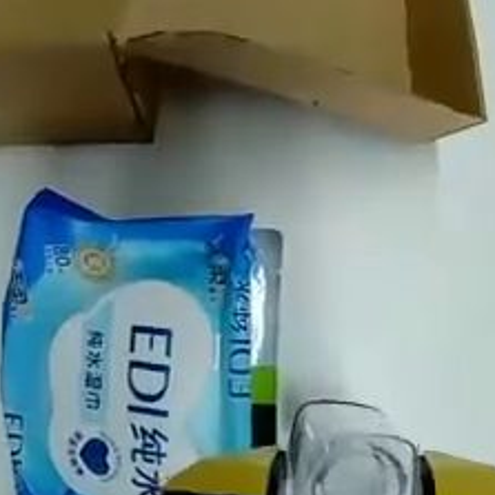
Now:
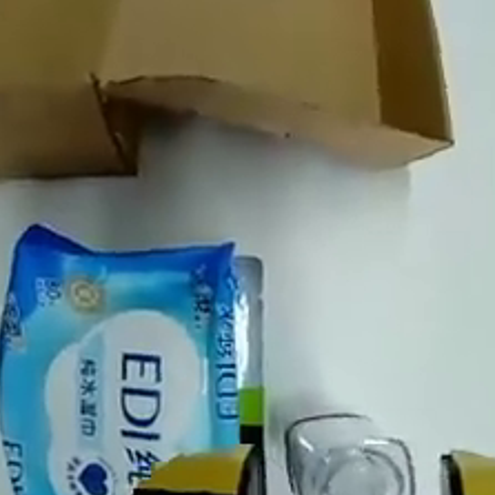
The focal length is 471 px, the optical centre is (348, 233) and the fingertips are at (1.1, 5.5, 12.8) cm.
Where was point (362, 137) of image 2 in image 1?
[395, 106]
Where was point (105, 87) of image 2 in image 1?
[123, 46]
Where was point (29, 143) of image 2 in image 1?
[44, 106]
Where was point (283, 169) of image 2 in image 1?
[308, 140]
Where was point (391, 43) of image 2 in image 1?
[423, 15]
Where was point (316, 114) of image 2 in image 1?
[348, 79]
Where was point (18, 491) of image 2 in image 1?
[17, 465]
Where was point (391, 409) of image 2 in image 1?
[408, 394]
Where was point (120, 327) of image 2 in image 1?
[131, 297]
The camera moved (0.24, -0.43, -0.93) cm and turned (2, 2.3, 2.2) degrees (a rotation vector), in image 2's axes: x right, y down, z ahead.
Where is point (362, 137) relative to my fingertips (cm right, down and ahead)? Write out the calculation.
In image 1: (395, 106)
Lens distortion: too large to triangulate
Depth ≈ 20.4 cm
Right of the camera = (x - centre x) × depth / focal length = (362 - 348) × 20.4 / 471 = 0.6 cm
Down from the camera = (y - centre y) × depth / focal length = (137 - 233) × 20.4 / 471 = -4.2 cm
From the fingertips = (right, down, depth) - fingertips = (0.6, -4.2, 20.4) - (1.1, 5.5, 12.8) = (-0.5, -9.7, 7.6) cm
Between the fingers? no
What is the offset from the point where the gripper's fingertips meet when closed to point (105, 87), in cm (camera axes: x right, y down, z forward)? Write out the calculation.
In image 1: (123, 46)
Lens distortion: too large to triangulate
Depth ≈ 14.4 cm
Right of the camera ≈ -8.6 cm
Down from the camera ≈ -5.2 cm
From the fingertips = (right, down, depth) - fingertips = (-8.6, -5.2, 14.4) - (1.1, 5.5, 12.8) = (-9.7, -10.7, 1.6) cm
Between the fingers? no
